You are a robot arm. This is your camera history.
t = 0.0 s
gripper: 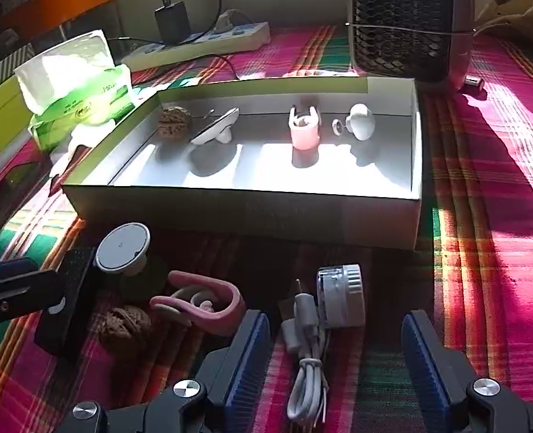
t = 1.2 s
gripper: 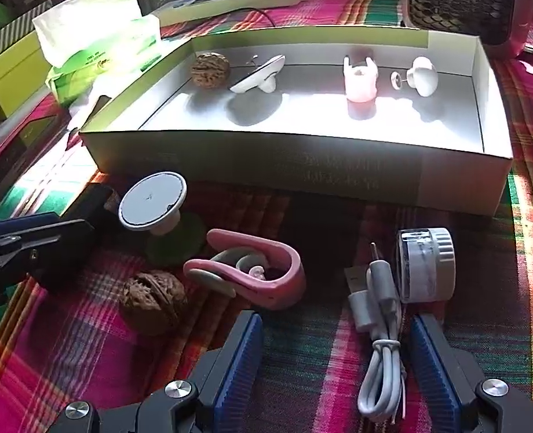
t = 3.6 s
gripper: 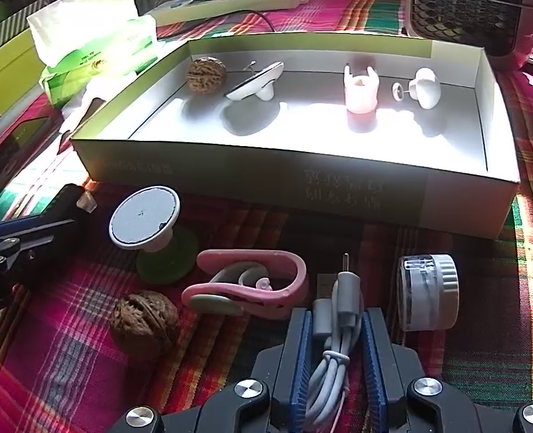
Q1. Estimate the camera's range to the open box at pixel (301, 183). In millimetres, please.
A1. around 153 mm

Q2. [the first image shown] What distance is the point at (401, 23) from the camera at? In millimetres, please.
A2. around 258 mm

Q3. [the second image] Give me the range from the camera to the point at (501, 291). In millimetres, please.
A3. around 117 mm

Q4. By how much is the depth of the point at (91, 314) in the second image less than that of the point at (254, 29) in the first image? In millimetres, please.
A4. 326 mm

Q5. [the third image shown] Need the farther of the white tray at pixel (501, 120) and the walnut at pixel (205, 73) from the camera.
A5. the walnut

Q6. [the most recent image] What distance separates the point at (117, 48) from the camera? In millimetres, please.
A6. around 333 mm

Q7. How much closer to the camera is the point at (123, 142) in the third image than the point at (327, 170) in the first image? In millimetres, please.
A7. 58 mm

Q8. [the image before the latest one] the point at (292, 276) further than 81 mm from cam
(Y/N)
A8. Y

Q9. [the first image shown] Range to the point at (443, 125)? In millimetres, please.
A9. around 250 mm

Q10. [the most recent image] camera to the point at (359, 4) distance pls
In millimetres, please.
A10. around 405 mm

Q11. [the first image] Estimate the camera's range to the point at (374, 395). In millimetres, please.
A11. around 127 mm

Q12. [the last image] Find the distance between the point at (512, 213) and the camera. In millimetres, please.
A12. around 143 mm

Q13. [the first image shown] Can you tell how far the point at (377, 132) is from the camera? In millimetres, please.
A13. around 256 mm

